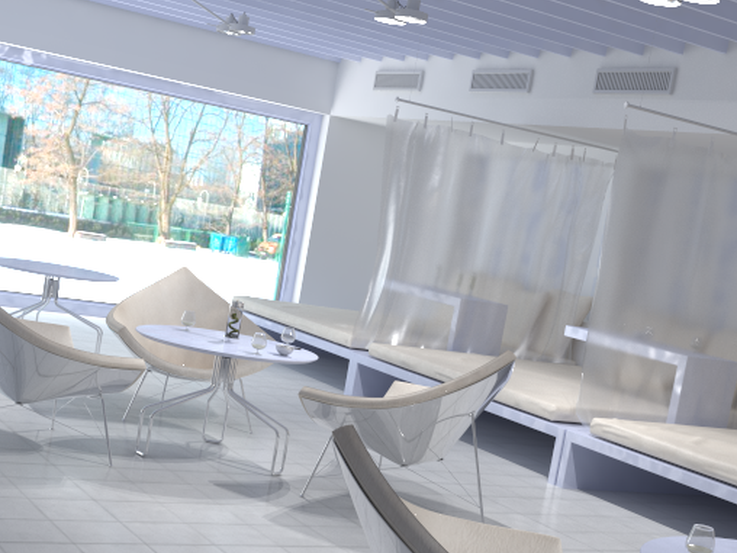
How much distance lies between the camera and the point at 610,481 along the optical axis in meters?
6.70

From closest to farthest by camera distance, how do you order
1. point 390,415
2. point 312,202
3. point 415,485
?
point 390,415, point 415,485, point 312,202

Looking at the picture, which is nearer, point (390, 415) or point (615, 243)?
point (390, 415)

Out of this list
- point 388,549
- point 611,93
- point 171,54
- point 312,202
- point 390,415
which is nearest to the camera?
point 388,549

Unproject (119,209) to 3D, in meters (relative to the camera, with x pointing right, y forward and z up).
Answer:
(-2.36, 12.32, 0.63)

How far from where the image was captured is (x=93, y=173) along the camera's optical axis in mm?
12156

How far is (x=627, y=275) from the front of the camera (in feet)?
21.8

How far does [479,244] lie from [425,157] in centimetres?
73

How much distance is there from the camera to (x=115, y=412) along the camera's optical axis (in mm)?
6515

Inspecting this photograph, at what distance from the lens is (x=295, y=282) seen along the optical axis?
11.5m

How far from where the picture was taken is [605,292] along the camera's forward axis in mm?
6603

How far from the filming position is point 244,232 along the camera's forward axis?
512 inches

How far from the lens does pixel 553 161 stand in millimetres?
9075

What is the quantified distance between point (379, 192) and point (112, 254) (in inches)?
106

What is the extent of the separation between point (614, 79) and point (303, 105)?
12.1 feet

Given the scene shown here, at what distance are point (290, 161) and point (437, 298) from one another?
15.6 ft

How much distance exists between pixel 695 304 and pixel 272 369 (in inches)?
134

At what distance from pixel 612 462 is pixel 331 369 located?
3511 millimetres

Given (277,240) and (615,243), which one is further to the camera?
(277,240)

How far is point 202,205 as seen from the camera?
12.7 meters

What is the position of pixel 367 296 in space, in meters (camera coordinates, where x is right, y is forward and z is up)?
(0.00, 8.54, -0.14)

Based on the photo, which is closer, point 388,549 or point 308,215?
point 388,549

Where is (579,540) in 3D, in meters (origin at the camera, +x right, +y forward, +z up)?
(0.90, 5.41, -1.12)
